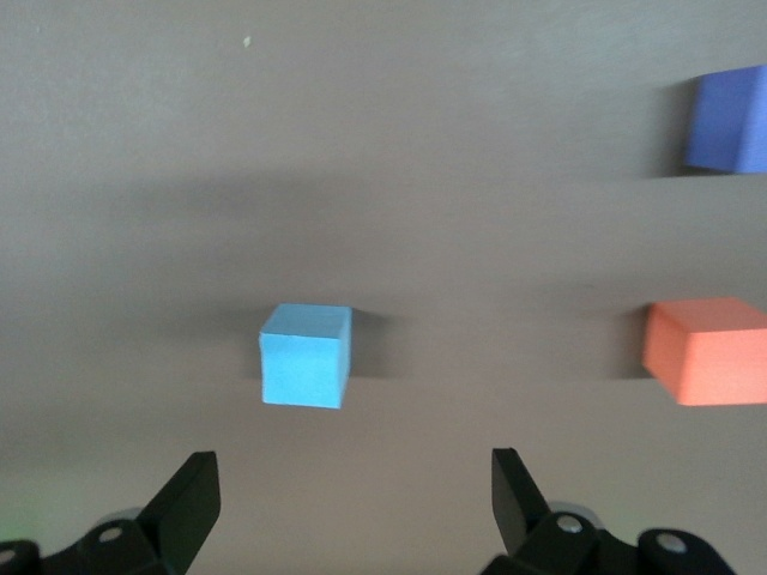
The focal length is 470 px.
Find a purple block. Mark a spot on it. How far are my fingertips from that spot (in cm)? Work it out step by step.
Where the fingertips would meet: at (355, 458), depth ≈ 16.4 cm
Purple block: at (728, 121), depth ≈ 28.8 cm
Forward = object depth − fingertip depth = 28.8 − 16.4 = 12.4 cm
Right of the fingertips ≈ 22.5 cm
Down from the fingertips ≈ -16.5 cm
Total distance = √(forward² + right² + down²) = √(12.4² + 22.5² + (-16.5)²) = 30.5 cm
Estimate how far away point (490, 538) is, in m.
0.467
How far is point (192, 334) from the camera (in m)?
0.405
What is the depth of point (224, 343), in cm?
40.7
